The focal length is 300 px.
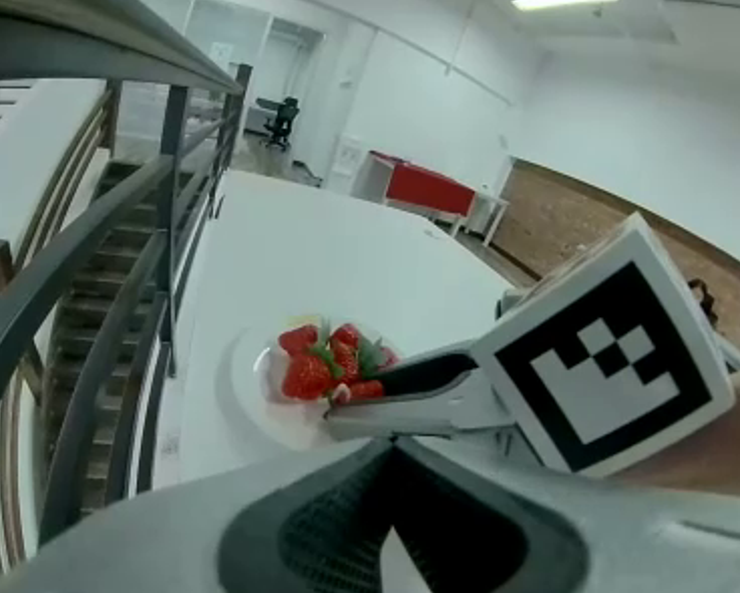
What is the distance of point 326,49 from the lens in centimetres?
409.0

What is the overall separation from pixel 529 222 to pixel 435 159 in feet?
5.35

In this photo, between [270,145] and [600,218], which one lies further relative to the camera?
[270,145]

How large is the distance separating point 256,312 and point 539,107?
5.02 metres

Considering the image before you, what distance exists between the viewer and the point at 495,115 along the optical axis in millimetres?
3802

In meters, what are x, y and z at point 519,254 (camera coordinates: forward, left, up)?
(4.109, -2.187, 0.623)

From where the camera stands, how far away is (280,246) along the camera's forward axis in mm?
440

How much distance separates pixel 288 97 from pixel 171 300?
6711mm

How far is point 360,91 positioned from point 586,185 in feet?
9.96

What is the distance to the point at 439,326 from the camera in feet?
1.30

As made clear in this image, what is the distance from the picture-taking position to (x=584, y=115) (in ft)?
9.95

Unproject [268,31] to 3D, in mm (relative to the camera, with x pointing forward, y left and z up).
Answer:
(3859, 1704, 4245)

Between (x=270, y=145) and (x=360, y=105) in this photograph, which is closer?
(x=360, y=105)

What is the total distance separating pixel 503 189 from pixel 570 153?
1223 mm

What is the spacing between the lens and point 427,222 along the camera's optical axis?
0.92 meters

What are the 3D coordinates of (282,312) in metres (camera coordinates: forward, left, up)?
(0.307, 0.090, -0.017)

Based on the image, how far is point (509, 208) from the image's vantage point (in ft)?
14.06

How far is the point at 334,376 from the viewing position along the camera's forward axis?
0.21 m

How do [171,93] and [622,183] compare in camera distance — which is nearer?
[171,93]

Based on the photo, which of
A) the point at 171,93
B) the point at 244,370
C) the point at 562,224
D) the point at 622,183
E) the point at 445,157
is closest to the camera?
the point at 244,370

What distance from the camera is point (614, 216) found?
288.8 cm

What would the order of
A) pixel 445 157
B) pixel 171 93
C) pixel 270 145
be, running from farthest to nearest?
pixel 270 145, pixel 445 157, pixel 171 93

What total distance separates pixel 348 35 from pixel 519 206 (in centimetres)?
346.5
